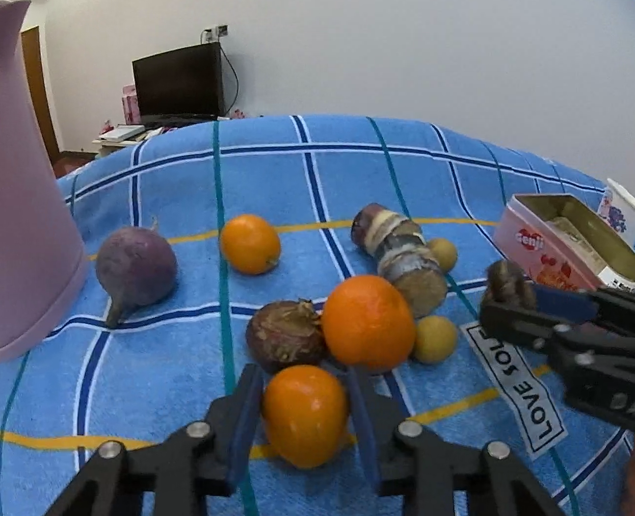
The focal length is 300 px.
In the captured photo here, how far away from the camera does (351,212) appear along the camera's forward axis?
0.812 ft

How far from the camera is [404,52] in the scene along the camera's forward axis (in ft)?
3.363

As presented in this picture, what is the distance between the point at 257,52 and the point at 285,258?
155.6 centimetres

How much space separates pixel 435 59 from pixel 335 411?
1.352 metres

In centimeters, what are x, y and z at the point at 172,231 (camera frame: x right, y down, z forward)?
(-11.3, -2.3, 21.7)

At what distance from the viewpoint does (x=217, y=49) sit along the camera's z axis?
122.7 cm

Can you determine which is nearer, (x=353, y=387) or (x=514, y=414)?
(x=353, y=387)

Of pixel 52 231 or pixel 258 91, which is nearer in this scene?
pixel 52 231

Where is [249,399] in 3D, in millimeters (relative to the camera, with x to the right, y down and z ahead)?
(-22, 45, 87)

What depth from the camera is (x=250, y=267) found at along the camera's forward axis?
18.1 centimetres

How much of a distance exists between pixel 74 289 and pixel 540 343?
0.278 metres

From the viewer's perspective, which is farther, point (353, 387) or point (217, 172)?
point (217, 172)

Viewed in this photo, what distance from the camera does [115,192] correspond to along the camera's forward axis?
8.81 inches

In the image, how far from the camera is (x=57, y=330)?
0.139 metres

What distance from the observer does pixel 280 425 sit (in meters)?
0.093

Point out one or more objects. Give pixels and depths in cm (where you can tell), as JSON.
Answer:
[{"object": "pink tin box", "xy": [568, 245]}, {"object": "blue plaid terry cloth", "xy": [410, 173], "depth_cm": 27.7}, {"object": "wrinkled dark passion fruit", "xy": [285, 335], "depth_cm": 13.3}, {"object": "large orange mandarin", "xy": [369, 323], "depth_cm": 12.4}]

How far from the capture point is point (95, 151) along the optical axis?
242.9 cm

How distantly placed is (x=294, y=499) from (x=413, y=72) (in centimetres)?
138.9
